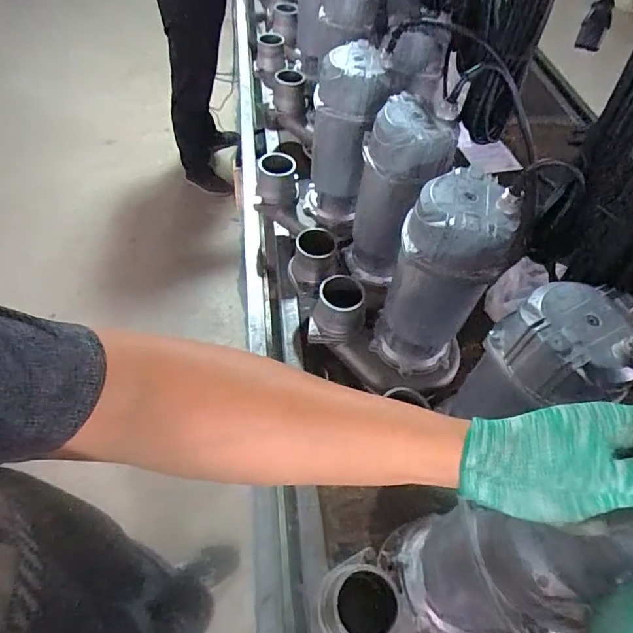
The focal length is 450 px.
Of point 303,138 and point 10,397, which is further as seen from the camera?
point 303,138

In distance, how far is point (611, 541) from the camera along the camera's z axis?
316mm

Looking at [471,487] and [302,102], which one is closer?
[471,487]

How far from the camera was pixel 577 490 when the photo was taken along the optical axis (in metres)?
0.26

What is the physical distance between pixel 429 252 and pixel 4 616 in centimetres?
48.2

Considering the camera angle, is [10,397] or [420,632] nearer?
[10,397]

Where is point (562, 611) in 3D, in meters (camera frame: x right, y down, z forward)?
(0.164, 0.197, 0.302)

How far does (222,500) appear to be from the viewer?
1.32 meters

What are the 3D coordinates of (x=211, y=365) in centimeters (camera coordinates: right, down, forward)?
(-7.5, 3.5, 32.4)

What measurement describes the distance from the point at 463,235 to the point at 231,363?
1.025 ft

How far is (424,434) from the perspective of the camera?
29.8 centimetres

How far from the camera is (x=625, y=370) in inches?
15.98

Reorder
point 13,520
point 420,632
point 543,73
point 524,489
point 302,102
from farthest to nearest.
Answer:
point 302,102
point 543,73
point 420,632
point 524,489
point 13,520

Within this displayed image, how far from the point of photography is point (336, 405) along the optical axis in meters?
0.31

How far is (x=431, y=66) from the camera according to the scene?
31.68 inches

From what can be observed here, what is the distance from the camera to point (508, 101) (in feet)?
2.14

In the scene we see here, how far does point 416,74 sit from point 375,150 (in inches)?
11.35

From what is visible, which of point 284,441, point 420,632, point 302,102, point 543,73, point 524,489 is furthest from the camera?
point 302,102

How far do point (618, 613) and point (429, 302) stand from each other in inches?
14.88

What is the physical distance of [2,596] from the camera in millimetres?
215

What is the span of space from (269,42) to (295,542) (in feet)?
3.99

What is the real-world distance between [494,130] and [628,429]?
1.839 ft

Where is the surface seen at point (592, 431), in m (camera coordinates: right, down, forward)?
(0.165, 0.068, 0.269)
